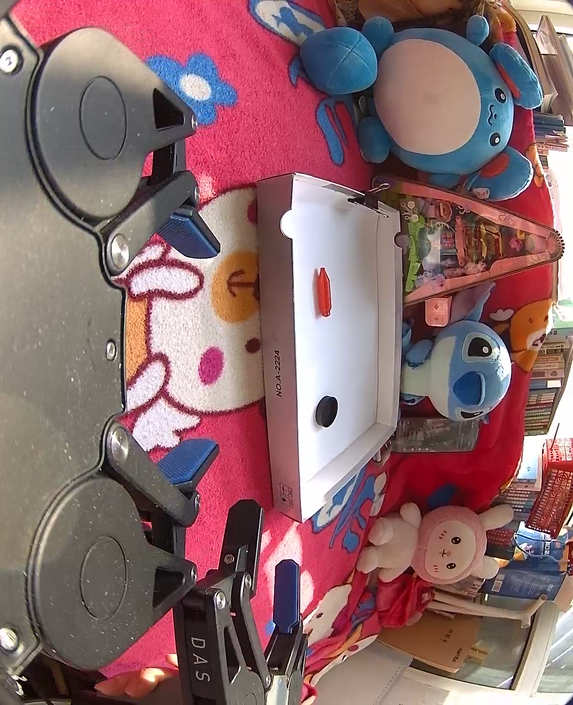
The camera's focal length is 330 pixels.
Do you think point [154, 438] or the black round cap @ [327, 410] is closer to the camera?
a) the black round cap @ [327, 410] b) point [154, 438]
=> b)
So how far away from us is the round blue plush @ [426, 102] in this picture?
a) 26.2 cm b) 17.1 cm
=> a)
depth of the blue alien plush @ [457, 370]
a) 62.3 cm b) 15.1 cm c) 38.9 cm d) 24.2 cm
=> c)
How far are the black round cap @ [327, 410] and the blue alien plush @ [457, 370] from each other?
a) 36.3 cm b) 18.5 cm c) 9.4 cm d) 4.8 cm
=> b)
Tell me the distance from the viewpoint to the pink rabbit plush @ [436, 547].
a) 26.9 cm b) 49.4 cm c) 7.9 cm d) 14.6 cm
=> b)
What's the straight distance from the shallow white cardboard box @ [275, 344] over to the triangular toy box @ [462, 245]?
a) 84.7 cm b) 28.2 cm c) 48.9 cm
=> b)
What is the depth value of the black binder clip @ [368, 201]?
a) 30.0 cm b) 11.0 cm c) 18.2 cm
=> a)
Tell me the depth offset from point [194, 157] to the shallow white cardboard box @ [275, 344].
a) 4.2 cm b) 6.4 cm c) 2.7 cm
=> b)
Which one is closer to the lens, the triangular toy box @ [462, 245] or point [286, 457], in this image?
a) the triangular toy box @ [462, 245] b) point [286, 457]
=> b)
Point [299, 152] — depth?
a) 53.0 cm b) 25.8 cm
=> b)
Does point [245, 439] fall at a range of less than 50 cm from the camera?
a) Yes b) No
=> a)
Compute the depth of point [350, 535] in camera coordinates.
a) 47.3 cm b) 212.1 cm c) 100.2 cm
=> a)
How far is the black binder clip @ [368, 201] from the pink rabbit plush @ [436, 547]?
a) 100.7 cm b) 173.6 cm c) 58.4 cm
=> c)
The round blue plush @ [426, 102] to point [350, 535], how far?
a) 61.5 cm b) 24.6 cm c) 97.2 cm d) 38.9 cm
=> a)
